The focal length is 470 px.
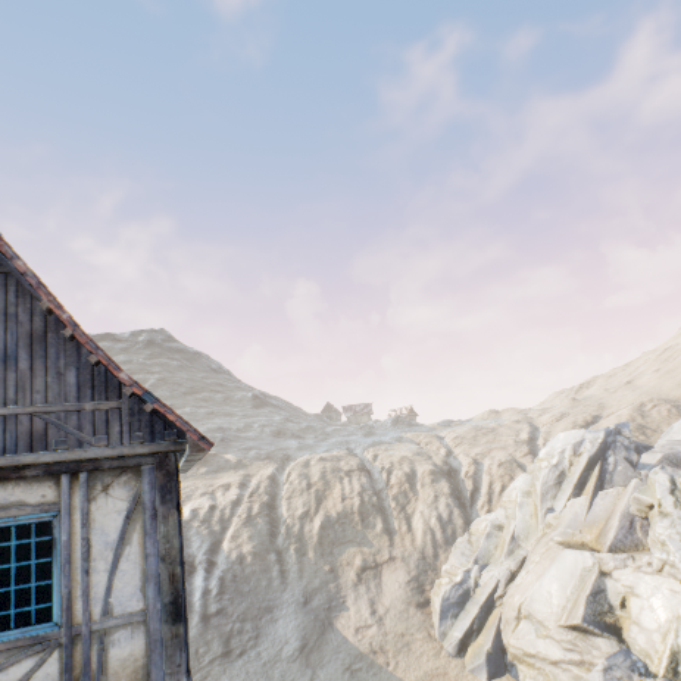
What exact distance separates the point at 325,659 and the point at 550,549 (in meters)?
13.6

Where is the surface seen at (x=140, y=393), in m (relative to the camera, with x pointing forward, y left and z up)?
(5.93, 2.50, -0.71)

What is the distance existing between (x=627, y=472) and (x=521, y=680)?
12.5 m

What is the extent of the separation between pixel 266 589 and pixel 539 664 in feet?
55.7

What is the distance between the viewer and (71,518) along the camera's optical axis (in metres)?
5.66

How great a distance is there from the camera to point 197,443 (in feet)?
19.6

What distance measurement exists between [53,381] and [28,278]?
1282mm

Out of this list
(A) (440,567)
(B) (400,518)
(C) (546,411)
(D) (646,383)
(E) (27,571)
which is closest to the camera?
(E) (27,571)

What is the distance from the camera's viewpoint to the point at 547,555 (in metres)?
24.5

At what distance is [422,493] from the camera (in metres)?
39.3

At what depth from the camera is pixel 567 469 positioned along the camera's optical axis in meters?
28.8

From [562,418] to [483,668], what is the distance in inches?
1439

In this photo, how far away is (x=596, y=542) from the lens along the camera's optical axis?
918 inches

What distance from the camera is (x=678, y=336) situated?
68.1 metres

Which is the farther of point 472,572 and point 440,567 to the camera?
point 440,567

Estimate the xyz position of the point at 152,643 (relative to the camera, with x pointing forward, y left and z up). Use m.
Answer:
(5.48, 2.30, -3.74)

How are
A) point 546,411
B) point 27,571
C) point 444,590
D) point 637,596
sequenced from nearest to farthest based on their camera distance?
point 27,571 → point 637,596 → point 444,590 → point 546,411

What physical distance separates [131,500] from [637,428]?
44887mm

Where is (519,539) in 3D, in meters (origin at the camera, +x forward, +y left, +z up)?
(28.23, -11.32, -12.63)

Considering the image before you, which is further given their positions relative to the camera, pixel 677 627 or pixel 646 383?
pixel 646 383

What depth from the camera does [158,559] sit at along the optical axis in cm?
579

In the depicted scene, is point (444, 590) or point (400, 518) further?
point (400, 518)

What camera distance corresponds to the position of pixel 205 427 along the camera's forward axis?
64.8 metres
